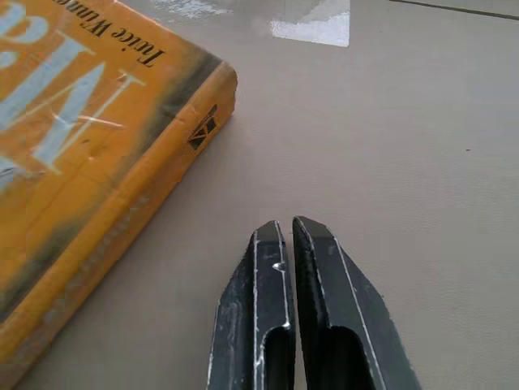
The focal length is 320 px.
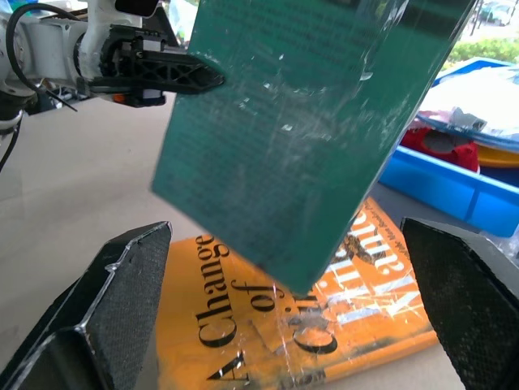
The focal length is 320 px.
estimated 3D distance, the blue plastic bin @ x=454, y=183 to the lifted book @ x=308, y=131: 189 millimeters
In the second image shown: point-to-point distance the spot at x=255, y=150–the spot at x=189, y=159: 65 millimeters
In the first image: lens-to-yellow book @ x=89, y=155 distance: 90 millimeters
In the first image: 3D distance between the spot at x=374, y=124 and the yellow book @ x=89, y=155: 101 millimeters
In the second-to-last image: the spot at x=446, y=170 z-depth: 116 millimeters
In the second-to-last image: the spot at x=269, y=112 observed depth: 126 millimeters
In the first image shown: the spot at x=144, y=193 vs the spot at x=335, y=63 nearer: the spot at x=144, y=193
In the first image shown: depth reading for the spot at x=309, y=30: 146 millimeters
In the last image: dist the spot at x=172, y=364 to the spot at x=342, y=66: 233 millimeters
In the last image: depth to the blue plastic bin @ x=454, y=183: 309 millimeters
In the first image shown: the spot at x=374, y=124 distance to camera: 124 millimeters
